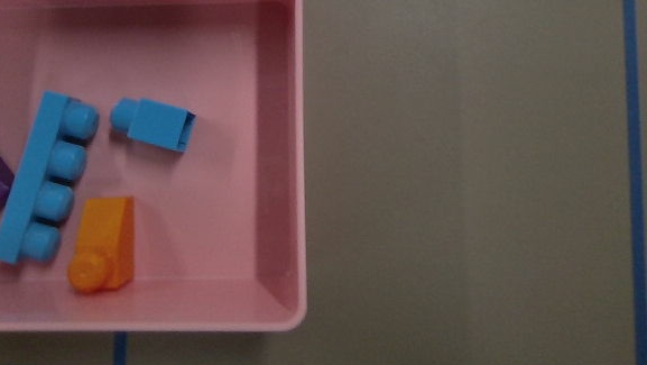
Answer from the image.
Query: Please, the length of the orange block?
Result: Roughly 65 mm
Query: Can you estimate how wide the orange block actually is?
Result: Roughly 40 mm
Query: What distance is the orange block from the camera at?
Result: Roughly 356 mm
